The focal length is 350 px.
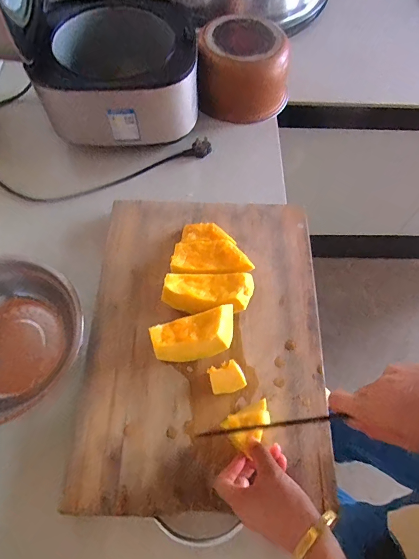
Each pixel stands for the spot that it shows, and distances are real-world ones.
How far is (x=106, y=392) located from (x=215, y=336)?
16.7 cm

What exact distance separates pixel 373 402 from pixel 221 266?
0.277m

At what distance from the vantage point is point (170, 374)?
47.3 centimetres

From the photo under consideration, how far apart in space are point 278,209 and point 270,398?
0.308 metres

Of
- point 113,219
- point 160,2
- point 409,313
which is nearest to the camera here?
point 113,219

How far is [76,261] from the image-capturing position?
26.63 inches

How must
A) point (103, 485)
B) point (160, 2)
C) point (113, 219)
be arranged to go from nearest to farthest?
point (103, 485) → point (113, 219) → point (160, 2)

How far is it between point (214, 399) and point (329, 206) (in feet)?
3.008

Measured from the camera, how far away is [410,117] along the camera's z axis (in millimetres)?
773

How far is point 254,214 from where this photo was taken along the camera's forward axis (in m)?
0.580

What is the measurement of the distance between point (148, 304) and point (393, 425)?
34.4cm

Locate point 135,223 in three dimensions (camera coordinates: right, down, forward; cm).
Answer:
(-11.8, -8.9, 56.2)

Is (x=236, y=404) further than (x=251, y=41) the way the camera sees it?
No

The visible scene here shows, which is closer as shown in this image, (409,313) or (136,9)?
(136,9)

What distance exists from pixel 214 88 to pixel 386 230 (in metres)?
0.861

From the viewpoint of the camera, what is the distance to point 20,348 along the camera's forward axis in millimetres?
548

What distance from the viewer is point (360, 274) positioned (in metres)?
1.484

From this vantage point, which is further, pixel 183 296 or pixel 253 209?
pixel 253 209

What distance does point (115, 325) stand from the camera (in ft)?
1.665

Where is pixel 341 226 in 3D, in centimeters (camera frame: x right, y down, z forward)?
(47.9, -19.1, 125.0)

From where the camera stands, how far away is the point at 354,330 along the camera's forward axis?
1.367m

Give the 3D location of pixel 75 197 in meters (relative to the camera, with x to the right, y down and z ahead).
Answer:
(-0.247, -0.152, 0.654)

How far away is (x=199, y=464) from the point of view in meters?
0.428
